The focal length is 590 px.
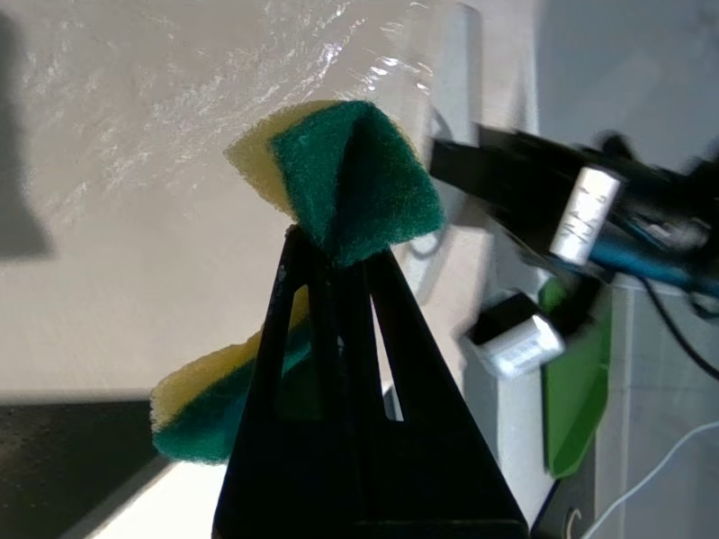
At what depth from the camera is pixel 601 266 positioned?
1.077ft

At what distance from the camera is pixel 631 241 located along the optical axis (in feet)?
1.049

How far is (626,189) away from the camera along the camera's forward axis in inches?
12.31

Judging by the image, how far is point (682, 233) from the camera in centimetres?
32.5
